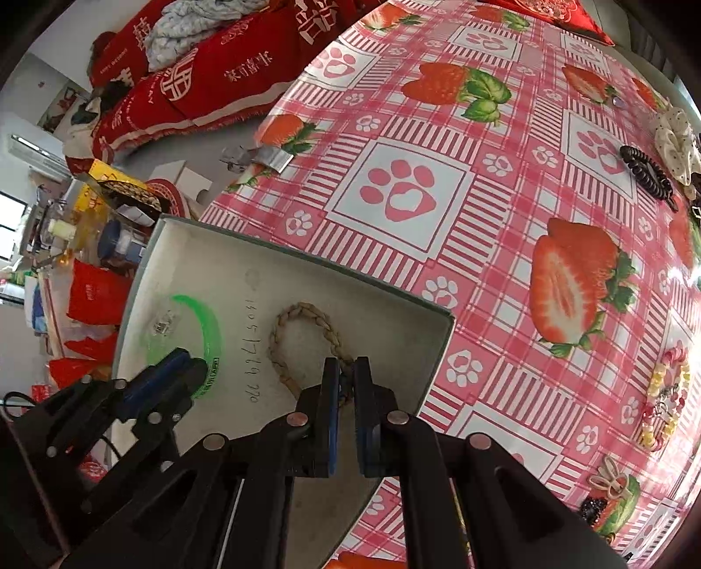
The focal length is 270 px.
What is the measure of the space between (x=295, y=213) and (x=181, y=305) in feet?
0.343

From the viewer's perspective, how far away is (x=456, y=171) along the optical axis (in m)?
0.142

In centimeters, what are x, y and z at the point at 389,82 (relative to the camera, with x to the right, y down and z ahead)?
(3.9, -18.3, 17.1)

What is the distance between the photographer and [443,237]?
0.139 meters

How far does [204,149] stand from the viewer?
1036 mm

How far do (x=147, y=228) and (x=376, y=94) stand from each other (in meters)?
0.589

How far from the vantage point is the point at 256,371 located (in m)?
0.151

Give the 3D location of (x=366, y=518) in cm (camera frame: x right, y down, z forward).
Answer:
(1.3, 13.0, 12.1)

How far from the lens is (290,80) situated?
2.272 feet

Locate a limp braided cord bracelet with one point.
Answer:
(302, 313)

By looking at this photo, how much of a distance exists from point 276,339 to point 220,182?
3.471ft

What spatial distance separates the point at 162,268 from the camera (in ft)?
0.588

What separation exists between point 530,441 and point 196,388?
0.188m

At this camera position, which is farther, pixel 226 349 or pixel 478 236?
pixel 226 349

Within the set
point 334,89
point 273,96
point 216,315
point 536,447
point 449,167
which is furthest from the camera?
point 273,96

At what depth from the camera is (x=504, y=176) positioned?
132 mm

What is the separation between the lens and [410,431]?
0.072 meters

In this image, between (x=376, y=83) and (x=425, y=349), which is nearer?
(x=425, y=349)
